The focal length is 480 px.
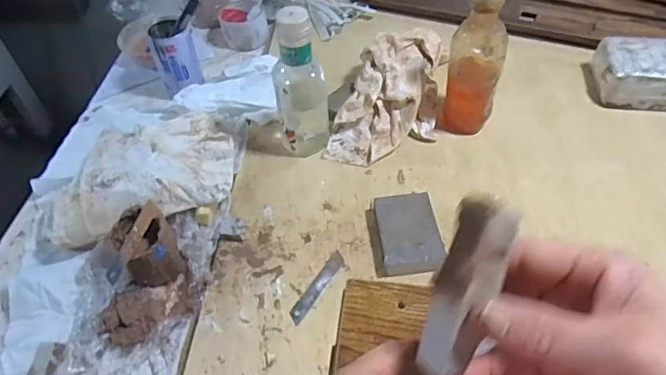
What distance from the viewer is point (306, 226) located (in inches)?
23.99

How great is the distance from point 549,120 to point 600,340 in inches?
23.02

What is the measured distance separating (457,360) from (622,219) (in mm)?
503

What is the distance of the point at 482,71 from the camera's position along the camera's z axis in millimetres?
631

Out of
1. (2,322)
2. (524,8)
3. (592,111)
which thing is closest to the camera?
(2,322)

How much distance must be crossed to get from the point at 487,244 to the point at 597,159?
54.9cm

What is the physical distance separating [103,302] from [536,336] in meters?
0.513

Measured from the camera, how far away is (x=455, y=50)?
62.9 cm

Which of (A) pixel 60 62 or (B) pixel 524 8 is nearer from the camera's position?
(B) pixel 524 8

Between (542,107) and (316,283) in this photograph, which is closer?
(316,283)

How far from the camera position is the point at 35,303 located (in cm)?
55.7

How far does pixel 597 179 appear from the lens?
0.633m

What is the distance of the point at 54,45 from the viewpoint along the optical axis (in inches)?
66.41

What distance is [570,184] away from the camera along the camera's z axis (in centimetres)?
63.4

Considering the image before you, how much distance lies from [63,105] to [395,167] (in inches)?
65.38

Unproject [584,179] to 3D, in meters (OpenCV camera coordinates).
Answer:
(0.331, -0.010, 0.636)

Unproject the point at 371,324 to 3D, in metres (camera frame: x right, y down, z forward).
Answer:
(0.024, 0.083, 0.295)

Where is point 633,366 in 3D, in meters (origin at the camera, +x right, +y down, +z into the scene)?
(0.105, 0.063, 0.170)

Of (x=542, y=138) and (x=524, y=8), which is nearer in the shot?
(x=542, y=138)

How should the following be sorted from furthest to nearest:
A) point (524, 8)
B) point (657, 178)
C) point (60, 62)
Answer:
point (60, 62), point (524, 8), point (657, 178)

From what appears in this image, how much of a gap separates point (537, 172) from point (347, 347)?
1.526 feet

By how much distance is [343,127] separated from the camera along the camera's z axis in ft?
2.280

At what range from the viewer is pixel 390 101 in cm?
68.8
